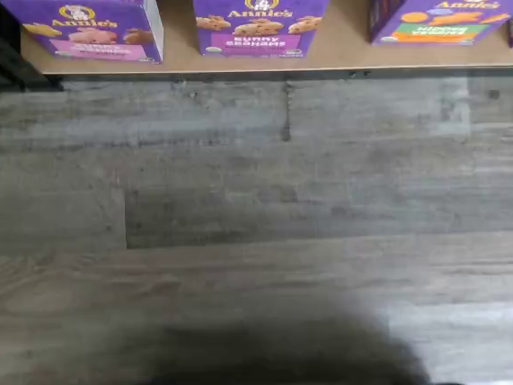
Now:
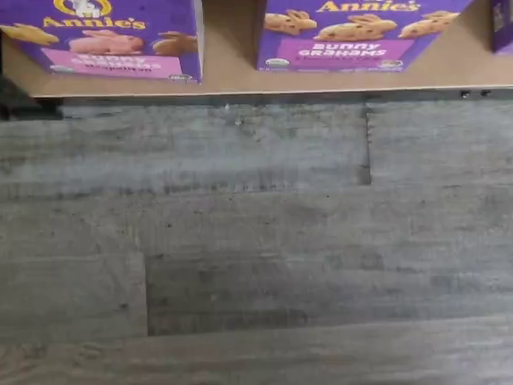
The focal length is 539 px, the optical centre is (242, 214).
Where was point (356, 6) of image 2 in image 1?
[251, 13]
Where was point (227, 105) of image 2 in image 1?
[184, 82]
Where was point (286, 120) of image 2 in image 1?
[227, 93]
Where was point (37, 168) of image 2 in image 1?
[45, 127]
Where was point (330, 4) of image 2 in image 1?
[234, 12]
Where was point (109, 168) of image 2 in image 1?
[97, 128]
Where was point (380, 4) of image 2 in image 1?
[266, 12]
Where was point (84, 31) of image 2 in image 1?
[78, 28]
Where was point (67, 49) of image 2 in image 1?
[67, 39]
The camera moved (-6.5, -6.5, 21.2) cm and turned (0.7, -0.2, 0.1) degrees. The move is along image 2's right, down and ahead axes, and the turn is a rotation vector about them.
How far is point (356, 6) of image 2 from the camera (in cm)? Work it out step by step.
Same point in image 1: (251, 13)
Lens distortion: small
Without the rotation = (251, 13) rotated by (-0.7, 0.2, -0.1) degrees = (252, 20)
Parallax in x = 252 - 356 = -104 px
Pixels from centre = 252 - 242 = 10 px
Depth = (focal length · move right - pixels from centre · move ahead) / parallax = (539 · (-6.5) - 10 · 21.2) / (-104) = (-3503.5 - 212) / (-104) = -3715.5 / (-104) = 35.7 cm
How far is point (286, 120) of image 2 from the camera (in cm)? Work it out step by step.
Same point in image 1: (227, 93)
Lens distortion: small
Without the rotation = (227, 93) rotated by (-0.7, 0.2, -0.1) degrees = (229, 100)
Parallax in x = 229 - 286 = -57 px
Pixels from centre = 229 - 242 = -13 px
Depth = (focal length · move right - pixels from centre · move ahead) / parallax = (539 · (-6.5) - (-13) · 21.2) / (-57) = (-3503.5 - (-275.6)) / (-57) = -3227.9 / (-57) = 56.6 cm
